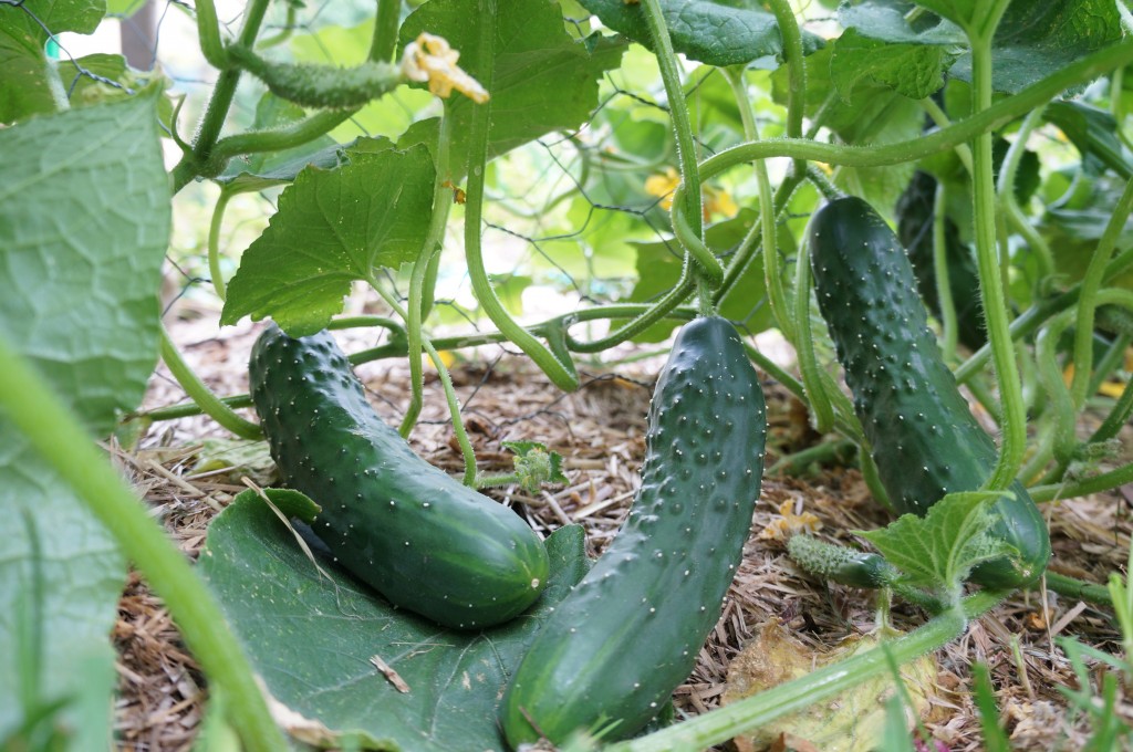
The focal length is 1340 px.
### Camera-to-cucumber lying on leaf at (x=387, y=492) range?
50.7cm.

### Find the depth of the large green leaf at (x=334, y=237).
52.7cm.

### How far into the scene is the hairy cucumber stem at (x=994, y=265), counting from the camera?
49.7cm.

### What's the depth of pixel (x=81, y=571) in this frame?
38.7cm.

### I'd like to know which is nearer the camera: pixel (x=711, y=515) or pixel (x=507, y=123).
Pixel (x=711, y=515).

